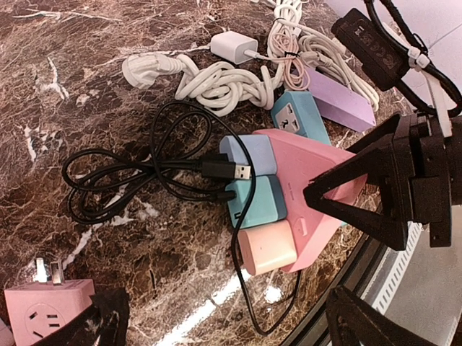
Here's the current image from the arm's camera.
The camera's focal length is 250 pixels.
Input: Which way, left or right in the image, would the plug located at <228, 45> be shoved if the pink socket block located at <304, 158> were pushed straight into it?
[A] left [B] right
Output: [A]
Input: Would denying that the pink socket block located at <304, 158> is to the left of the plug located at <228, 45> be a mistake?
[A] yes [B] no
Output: [B]
